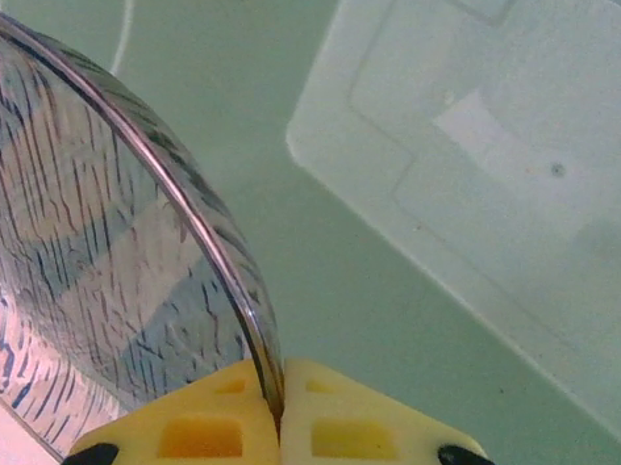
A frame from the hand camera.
1. Checking: how far is the spot at pixel x=367, y=250 from my camera right now? Reply in plain English.
Approximately 33.1 centimetres.
2. Checking: how far is the spot at pixel x=329, y=170 from my camera right now? Reply in plain English.
Approximately 33.6 centimetres.
3. Checking: how far is the spot at pixel x=120, y=13 from my camera right now? Reply in plain English.
Approximately 21.4 centimetres.
